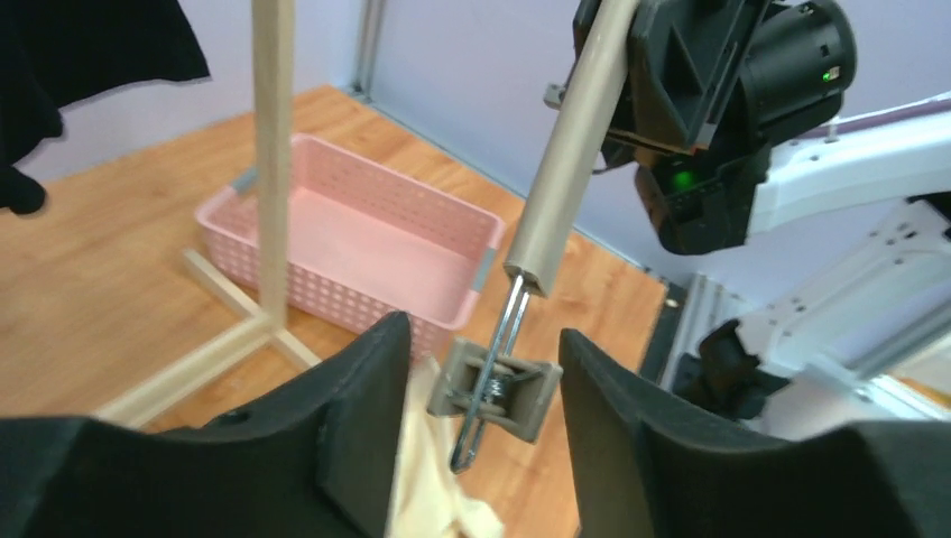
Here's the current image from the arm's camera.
**Question:** Relative to my gripper, is the cloth seen at column 434, row 512 on the left or the right?
**Answer:** left

**Question:** What depth would a depth sensor at the camera report for the cloth seen at column 434, row 512 in cm?
**Answer:** 43.2 centimeters

